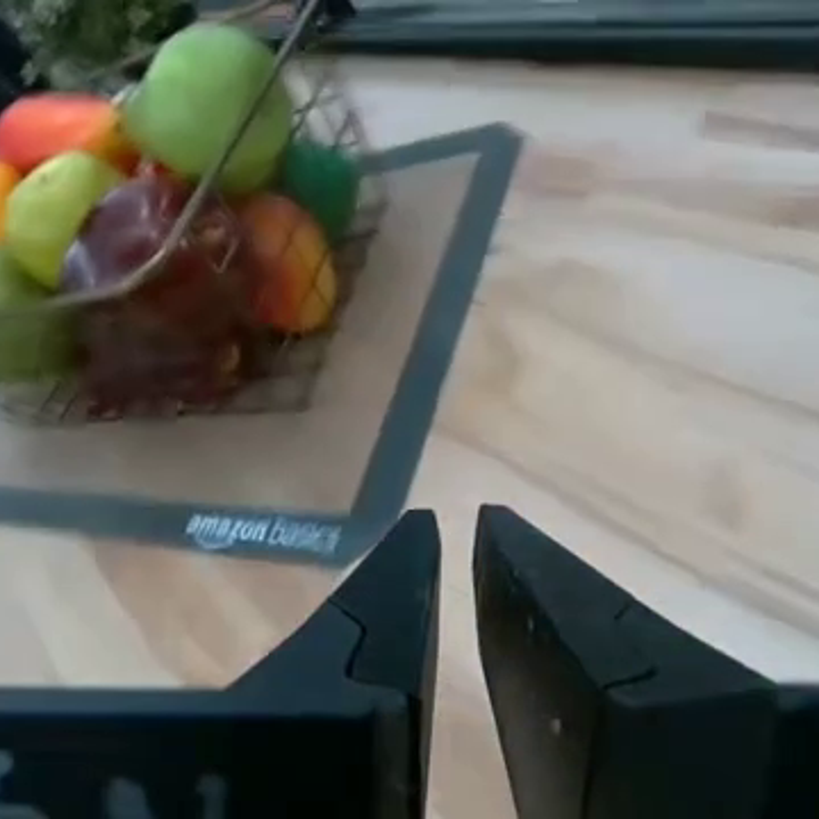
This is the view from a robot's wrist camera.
Operator: Is 650 mm more than the distance from the fingertips to the orange-yellow fruit at (283, 237)? Return a boolean.
Robot: true
